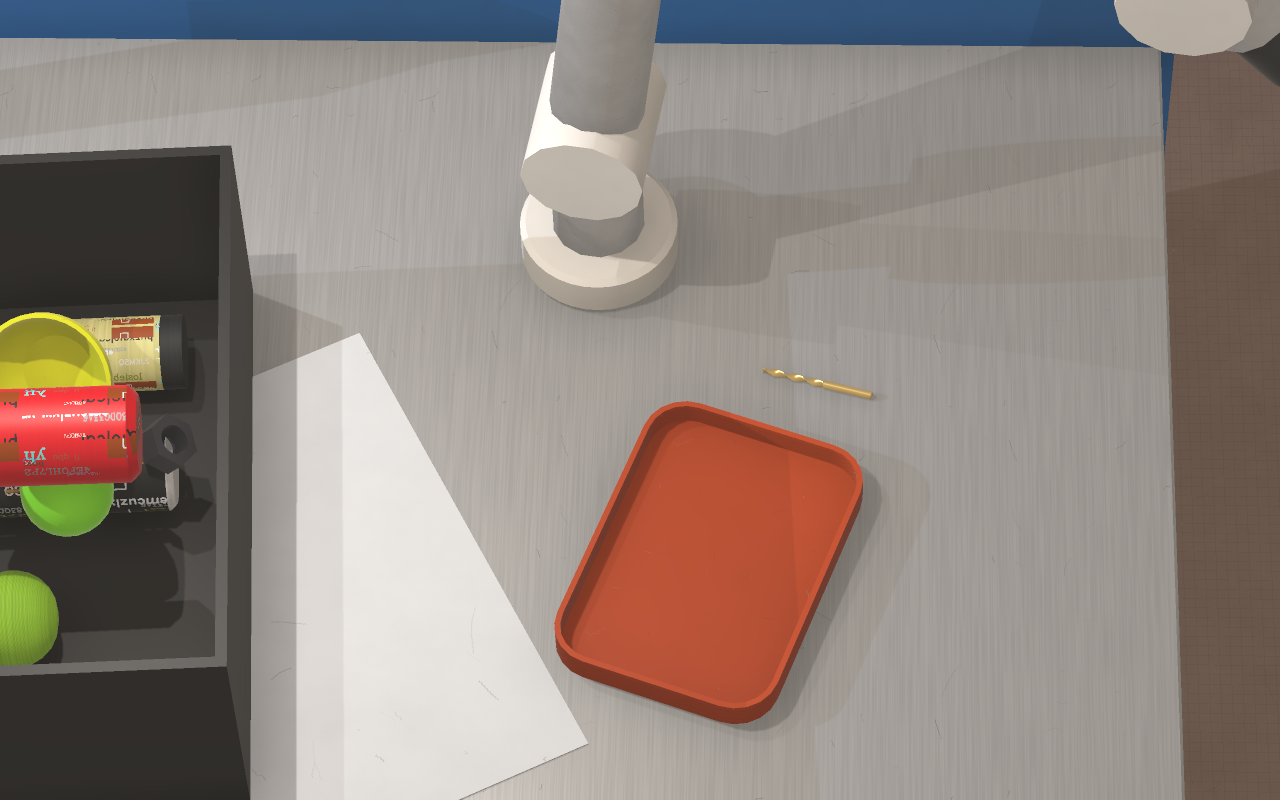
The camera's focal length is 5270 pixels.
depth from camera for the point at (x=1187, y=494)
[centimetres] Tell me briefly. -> Estimated at 424 cm.
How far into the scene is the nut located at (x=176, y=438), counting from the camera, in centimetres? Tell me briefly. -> That's 349 cm.
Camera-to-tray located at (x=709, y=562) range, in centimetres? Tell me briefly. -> It's 349 cm away.
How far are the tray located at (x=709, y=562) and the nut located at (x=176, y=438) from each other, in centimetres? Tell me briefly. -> Best guess: 36 cm.
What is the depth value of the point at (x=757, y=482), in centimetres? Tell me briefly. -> 352 cm.
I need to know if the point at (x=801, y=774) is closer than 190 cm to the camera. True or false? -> false
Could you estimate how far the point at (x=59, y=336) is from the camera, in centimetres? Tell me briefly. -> The point at (x=59, y=336) sits about 344 cm away.
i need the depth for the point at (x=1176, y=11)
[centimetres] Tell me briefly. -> The camera is 315 cm from the point at (x=1176, y=11).
